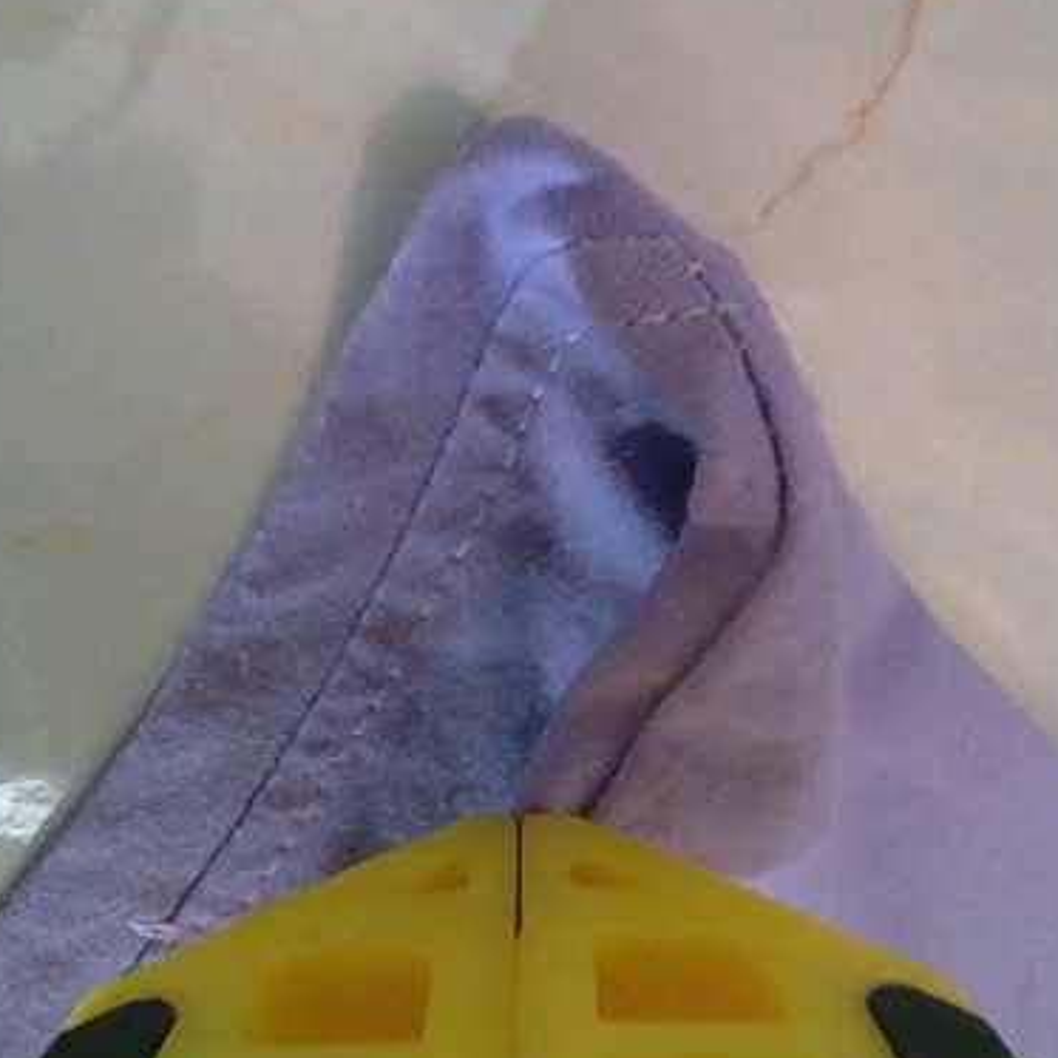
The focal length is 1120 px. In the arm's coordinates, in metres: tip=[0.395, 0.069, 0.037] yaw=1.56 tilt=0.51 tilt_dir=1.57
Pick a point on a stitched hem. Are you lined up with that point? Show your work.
Stitched hem: pixel (446, 551)
Where the gripper would land: (450, 780)
Gap right in the image ≈ 0.002 m
Gap up in the image ≈ 0.024 m
Image right, in the arm's axes = (cos(yaw), sin(yaw)) = (cos(1.56), sin(1.56)) = (0.011, 1.000)
Image up, in the arm's axes = (-sin(yaw), cos(yaw)) = (-1.000, 0.011)
Move = gap right · image right + gap up · image up = 0.002 · (0.011, 1.000) + 0.024 · (-1.000, 0.011) = (-0.024, 0.002) m
New position = tip + move = (0.395, 0.069) + (-0.024, 0.002) = (0.371, 0.071) m
Distance to move = √((-0.024)² + 0.002²) = 0.024 m
Lined up (within 0.02 m)? 0.024 ≥ 0.02, so no
